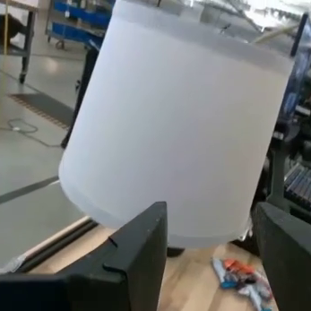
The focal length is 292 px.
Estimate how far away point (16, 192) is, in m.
2.025
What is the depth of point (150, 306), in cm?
8.0
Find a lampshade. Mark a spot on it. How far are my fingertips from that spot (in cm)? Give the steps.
Where the fingertips would meet: at (213, 215), depth: about 11.0 cm
Lampshade: at (176, 125), depth: about 26.2 cm
Forward = object depth - fingertip depth = 26.2 - 11.0 = 15.2 cm
Right of the fingertips: about -1.9 cm
Down from the fingertips: about -5.4 cm
Straight-line distance = sqrt(forward^2 + right^2 + down^2) = sqrt(15.2^2 + (-1.9)^2 + (-5.4)^2) = 16.2 cm
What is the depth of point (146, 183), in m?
0.275
